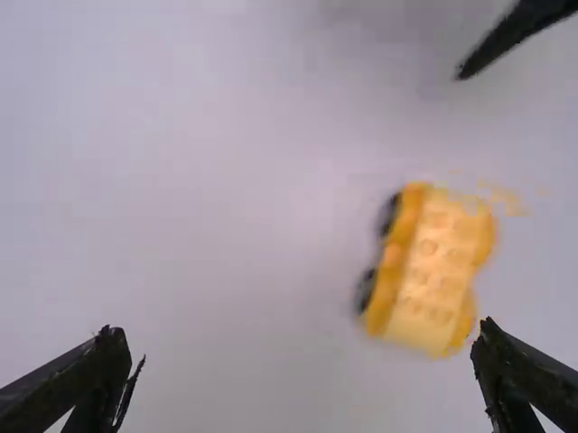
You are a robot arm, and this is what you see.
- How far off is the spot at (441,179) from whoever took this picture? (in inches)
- Its depth is about 9 in.
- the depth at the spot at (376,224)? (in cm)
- About 23 cm.
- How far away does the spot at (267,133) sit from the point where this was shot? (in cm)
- That's 24 cm.
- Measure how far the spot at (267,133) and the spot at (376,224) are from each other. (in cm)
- My estimate is 9 cm.
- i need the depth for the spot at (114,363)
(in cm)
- The depth is 9 cm.
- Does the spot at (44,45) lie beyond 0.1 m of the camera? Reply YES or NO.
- YES
